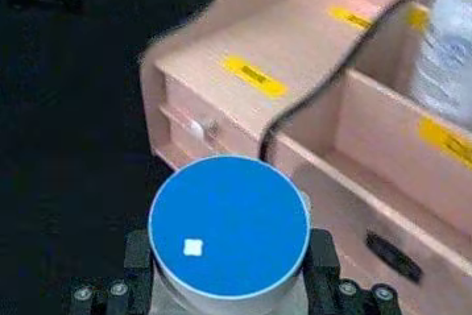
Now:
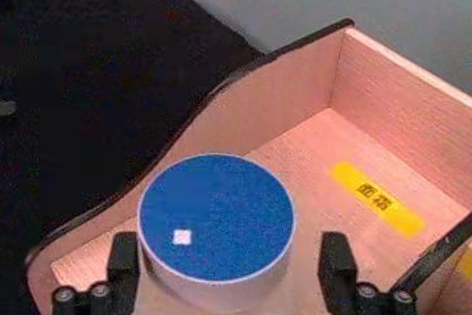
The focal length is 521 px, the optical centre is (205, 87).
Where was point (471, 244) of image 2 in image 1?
[415, 6]
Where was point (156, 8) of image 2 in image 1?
out of view
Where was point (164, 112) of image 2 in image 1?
hidden
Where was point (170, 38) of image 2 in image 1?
out of view
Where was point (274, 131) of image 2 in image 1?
out of view
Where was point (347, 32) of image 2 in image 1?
out of view
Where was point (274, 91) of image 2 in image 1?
out of view
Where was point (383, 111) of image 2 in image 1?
out of view
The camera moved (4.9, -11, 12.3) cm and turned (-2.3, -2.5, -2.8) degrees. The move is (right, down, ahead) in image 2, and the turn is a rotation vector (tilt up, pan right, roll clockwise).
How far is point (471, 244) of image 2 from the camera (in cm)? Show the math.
In image 1: (415, 6)
Lens distortion: small
Without the rotation = (415, 6) rotated by (2.3, 2.5, 2.8) degrees = (448, -6)
Shift in y = -6 - 244 = -250 px
Pixels from centre = -6 - 87 = -93 px
Depth = (focal length * move down - pixels from centre * move ahead) / shift = (521 * (-11) - (-93) * 12.3) / (-250) = (-5731 - (-1143.9)) / (-250) = -4587.1 / (-250) = 18.3 cm
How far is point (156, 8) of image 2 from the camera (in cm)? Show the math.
In image 1: out of view, so can't triangulate
Depth by eye ≈ 54.4 cm
